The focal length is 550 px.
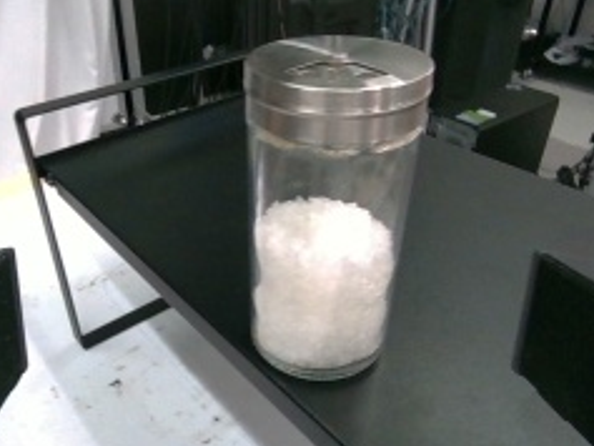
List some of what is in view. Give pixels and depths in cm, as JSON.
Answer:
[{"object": "salt shaker", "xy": [332, 209], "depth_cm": 14.7}]

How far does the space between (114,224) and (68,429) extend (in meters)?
0.156

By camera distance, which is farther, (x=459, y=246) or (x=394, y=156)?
(x=459, y=246)

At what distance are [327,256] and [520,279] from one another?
11.4 cm

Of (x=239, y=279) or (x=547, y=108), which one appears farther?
(x=547, y=108)

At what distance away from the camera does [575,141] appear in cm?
240.5

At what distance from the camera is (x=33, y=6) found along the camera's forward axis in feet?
5.229

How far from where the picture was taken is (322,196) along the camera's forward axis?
0.475ft

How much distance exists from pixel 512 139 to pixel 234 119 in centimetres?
148.3

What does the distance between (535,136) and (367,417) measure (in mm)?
1770

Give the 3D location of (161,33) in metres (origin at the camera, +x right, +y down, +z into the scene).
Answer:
(-0.525, -0.732, 2.071)

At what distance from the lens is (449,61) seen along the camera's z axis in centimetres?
240.2

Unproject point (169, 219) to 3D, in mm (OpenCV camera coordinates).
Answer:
(-64, -2, 267)

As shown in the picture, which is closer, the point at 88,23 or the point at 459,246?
the point at 459,246

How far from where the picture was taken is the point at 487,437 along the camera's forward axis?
16.9 centimetres

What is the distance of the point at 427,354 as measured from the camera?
0.646ft

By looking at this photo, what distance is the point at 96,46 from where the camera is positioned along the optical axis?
1798 millimetres

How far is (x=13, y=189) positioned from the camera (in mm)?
588
